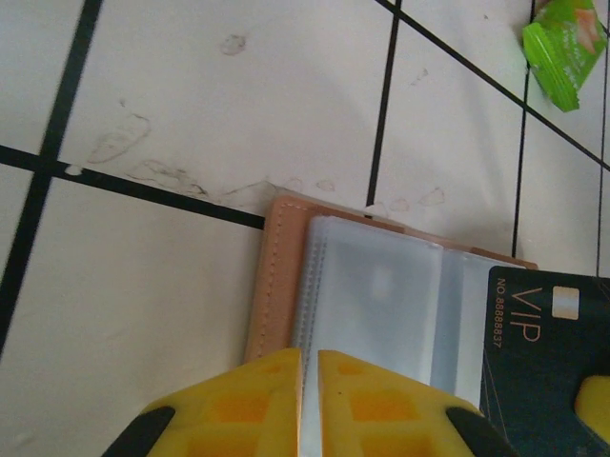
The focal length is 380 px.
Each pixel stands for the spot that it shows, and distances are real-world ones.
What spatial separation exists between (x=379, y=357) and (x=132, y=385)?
7.7 centimetres

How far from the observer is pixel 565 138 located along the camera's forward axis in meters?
0.23

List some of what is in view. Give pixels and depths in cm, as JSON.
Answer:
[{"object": "dark VIP card", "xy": [538, 352], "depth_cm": 12.9}, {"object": "green packet", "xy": [562, 37], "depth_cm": 19.9}]

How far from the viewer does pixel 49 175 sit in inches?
3.47

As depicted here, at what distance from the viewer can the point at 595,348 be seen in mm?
125

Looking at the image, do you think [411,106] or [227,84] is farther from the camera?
[411,106]

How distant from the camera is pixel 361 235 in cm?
12.4

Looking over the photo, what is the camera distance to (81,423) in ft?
0.29

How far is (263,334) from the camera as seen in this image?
0.364ft

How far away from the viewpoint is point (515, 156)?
0.646 ft

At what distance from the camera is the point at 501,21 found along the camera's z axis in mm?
196

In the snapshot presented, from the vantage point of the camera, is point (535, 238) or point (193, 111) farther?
point (535, 238)

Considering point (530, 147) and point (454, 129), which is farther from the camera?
point (530, 147)

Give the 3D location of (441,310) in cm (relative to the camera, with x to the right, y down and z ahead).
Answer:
(5.4, 3.1, 14.5)

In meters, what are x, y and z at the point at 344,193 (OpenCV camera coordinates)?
(0.015, -0.013, 0.135)

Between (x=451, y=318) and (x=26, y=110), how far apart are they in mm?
150

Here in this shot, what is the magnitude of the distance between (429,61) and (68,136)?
0.469 ft

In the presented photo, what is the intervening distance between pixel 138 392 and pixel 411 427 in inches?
2.79
